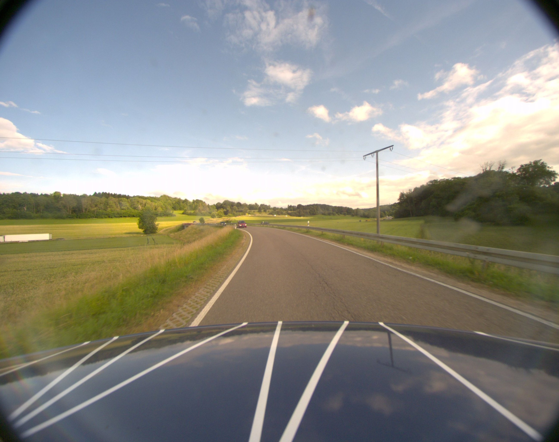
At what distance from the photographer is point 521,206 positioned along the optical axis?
7227 cm

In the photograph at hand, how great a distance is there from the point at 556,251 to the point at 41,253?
310 feet

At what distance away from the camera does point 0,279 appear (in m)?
19.6

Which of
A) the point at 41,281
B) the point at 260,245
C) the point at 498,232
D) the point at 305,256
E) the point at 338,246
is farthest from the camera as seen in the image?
the point at 498,232

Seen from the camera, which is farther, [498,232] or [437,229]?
[437,229]

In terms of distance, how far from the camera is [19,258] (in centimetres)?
3540

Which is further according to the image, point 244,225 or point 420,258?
point 244,225

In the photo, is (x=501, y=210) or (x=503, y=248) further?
(x=501, y=210)

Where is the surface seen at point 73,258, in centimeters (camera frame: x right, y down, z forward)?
(-3614, 620, 3427)

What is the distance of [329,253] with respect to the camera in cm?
911

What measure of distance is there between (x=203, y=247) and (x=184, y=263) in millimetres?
5201

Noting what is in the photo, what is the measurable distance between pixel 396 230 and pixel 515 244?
33121mm

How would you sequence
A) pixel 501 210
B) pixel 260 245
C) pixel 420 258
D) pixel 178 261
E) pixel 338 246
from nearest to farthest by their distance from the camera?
pixel 178 261 < pixel 338 246 < pixel 260 245 < pixel 420 258 < pixel 501 210

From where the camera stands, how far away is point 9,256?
38873 mm

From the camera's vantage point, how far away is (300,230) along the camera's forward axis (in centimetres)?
2406

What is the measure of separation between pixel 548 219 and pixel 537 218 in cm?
294

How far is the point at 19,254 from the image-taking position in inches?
1625

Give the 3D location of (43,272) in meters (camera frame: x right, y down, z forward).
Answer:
(-26.61, 5.52, 22.01)

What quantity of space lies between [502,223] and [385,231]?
47.9 m

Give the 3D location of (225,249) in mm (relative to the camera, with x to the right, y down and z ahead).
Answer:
(-3436, 1605, 12135)

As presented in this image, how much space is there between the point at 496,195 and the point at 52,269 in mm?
124286

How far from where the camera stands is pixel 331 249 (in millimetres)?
10387

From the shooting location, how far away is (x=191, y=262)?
8587mm
